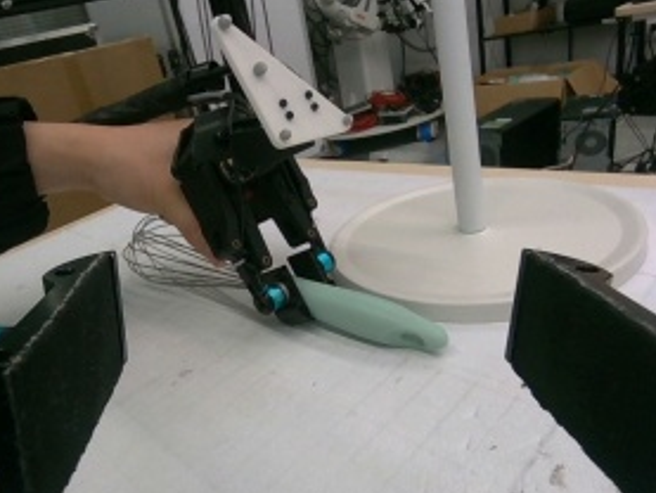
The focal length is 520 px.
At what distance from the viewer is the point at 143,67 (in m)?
2.118

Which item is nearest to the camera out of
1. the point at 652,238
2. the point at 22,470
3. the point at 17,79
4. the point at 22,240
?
the point at 22,470

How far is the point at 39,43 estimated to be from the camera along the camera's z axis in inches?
79.07

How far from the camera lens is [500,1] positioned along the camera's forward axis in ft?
10.814

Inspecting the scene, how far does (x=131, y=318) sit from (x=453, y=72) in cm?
28.4

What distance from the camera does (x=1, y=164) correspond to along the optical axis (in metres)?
0.295

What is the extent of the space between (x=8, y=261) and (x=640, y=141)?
91.83 inches

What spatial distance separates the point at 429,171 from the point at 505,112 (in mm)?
1518

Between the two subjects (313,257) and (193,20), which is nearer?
(313,257)

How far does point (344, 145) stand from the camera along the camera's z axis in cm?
312.7

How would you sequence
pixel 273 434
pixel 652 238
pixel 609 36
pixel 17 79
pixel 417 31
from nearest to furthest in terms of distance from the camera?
pixel 273 434 → pixel 652 238 → pixel 17 79 → pixel 609 36 → pixel 417 31

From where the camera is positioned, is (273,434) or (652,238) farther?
(652,238)

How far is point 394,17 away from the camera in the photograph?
3.237 metres

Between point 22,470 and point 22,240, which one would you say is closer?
point 22,470

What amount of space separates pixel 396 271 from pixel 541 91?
2.442m

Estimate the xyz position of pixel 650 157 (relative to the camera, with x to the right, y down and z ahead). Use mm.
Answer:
(1144, -316, 2007)

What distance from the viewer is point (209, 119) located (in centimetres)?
29.2

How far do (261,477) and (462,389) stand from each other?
0.104 meters

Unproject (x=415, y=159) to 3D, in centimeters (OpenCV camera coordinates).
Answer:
(45.2, -45.5, 281.9)

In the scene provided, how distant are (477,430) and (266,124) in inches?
6.78

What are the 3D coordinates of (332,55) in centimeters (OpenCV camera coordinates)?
(2.0, -118.6, 326.4)

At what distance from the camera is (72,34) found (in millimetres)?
2099

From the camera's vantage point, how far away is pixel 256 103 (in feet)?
0.849
